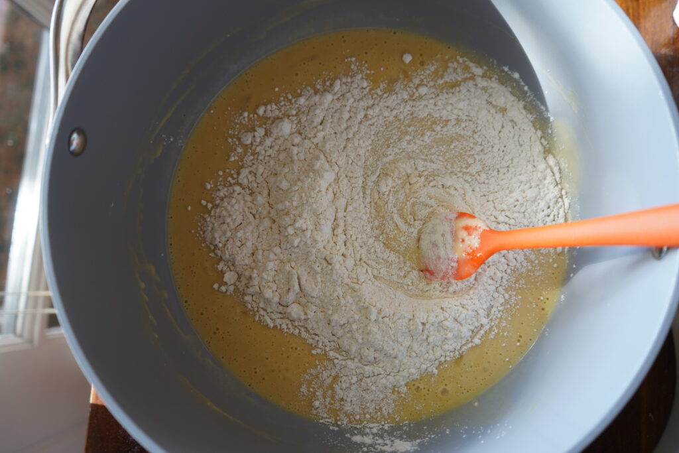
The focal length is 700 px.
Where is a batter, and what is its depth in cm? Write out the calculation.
Location: (290, 351)
Edges: (225, 90), (445, 411)
Span in pixels = √((445 − 225)² + (411 − 90)²) = 389 px
Actual span ≈ 22.0 cm
Depth = focal length × actual span / span in pixels = 700 × 22.0 / 389 = 39.6 cm
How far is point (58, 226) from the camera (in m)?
0.33
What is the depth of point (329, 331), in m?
0.39
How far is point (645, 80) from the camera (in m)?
0.32
